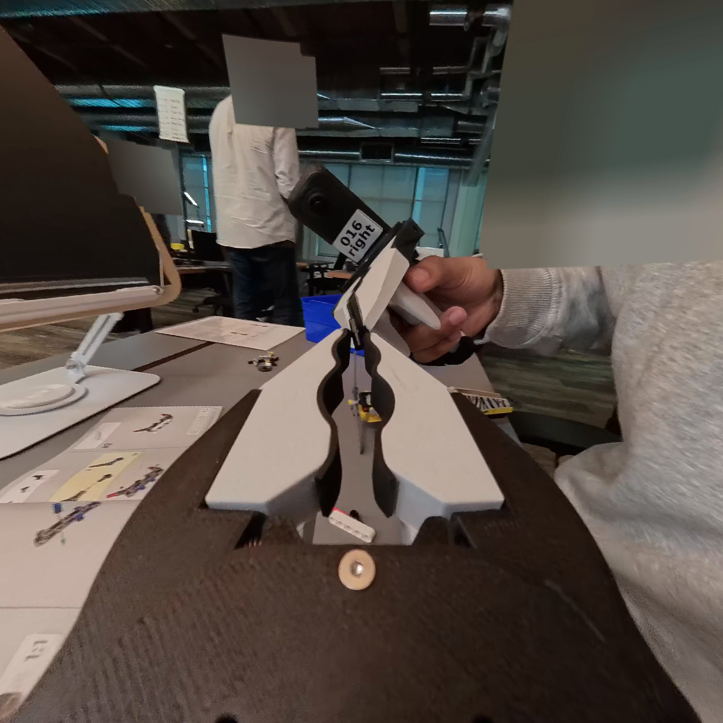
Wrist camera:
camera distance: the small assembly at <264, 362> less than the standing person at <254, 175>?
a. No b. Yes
b
